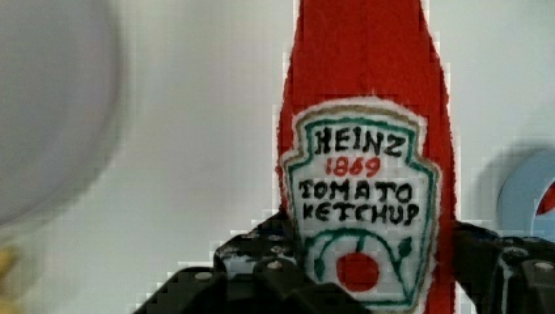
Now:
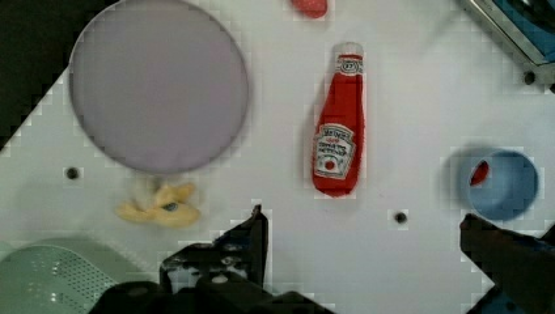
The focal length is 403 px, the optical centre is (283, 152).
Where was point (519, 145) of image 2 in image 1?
out of view
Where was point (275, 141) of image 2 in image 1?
hidden
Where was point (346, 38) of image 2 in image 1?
out of view
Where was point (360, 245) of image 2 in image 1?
out of view
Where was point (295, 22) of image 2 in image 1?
out of view
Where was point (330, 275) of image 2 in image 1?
out of view
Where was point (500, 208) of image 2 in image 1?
out of view
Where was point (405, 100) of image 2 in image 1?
out of view
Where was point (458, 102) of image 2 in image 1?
out of view
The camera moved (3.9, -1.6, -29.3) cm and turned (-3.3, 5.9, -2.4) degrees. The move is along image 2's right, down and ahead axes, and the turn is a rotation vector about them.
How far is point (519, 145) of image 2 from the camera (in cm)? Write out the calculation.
Same point in image 1: out of view, so can't triangulate
Depth by eye ≈ 52.6 cm
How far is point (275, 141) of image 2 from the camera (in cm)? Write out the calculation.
Same point in image 1: hidden, so can't triangulate
Depth by eye ≈ 53.3 cm
